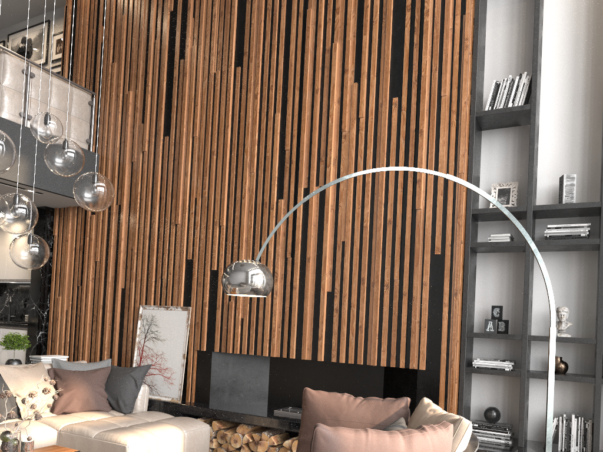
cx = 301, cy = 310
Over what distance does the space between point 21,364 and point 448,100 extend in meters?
4.79

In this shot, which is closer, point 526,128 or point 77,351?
point 526,128

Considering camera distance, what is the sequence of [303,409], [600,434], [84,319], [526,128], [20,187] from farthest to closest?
1. [84,319]
2. [20,187]
3. [526,128]
4. [600,434]
5. [303,409]

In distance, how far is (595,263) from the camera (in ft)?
13.6

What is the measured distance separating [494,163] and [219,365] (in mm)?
3259

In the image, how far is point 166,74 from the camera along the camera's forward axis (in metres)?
5.77

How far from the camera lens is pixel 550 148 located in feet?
14.2

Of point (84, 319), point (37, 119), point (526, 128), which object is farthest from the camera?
point (84, 319)

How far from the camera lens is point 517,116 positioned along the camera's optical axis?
14.0ft

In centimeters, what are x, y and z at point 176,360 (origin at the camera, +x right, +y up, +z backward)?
(-130, -53, -540)

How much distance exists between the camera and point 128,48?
6058 mm

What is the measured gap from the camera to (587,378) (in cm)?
383

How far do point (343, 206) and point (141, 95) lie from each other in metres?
2.98

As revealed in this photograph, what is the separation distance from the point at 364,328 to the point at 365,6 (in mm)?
2879

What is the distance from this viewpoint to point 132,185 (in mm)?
5923

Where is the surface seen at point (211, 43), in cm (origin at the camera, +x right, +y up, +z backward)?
(-95, 282, -545)

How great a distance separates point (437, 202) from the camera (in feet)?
13.9

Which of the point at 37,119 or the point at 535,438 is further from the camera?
the point at 535,438

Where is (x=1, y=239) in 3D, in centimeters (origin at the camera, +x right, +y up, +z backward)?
(-418, 99, -719)

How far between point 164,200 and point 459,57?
328cm

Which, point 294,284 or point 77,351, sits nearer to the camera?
point 294,284

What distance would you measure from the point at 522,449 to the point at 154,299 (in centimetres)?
393

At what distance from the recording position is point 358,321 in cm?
454
